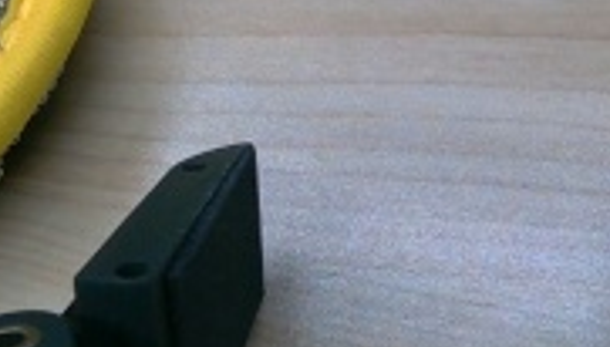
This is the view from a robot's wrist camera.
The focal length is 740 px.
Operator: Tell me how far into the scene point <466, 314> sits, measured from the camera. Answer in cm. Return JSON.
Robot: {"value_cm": 10.7}
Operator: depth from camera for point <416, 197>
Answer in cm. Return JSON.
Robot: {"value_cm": 11.6}
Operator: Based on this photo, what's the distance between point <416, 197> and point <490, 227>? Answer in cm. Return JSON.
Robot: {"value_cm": 1.3}
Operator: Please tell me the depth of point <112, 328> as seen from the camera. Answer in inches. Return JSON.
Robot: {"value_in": 2.7}
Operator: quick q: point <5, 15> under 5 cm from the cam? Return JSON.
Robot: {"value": false}
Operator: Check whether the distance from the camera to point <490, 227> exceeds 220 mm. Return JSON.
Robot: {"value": false}
